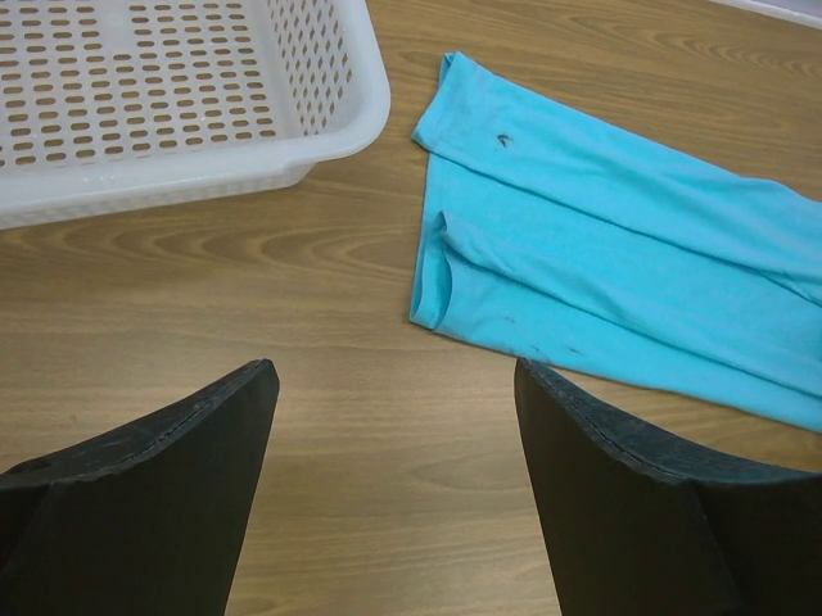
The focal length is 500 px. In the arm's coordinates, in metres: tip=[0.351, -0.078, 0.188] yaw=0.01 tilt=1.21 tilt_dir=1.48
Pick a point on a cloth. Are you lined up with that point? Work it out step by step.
Cloth: pixel (588, 249)
Going straight down, the gripper lands at: (333, 425)
Gap right in the picture ≈ 0.191 m
Gap up in the picture ≈ 0.136 m
Picture right, in the arm's axes = (cos(yaw), sin(yaw)) = (cos(0.01), sin(0.01)) = (1.000, 0.010)
Picture up, in the arm's axes = (-sin(yaw), cos(yaw)) = (-0.010, 1.000)
Move = gap right · picture right + gap up · picture up = 0.191 · (1.000, 0.010) + 0.136 · (-0.010, 1.000) = (0.190, 0.138) m
New position = tip + move = (0.351, -0.078) + (0.190, 0.138) = (0.541, 0.060) m
Distance to move = √(0.190² + 0.138²) = 0.235 m
Lined up (within 0.02 m)? 0.235 ≥ 0.02, so no
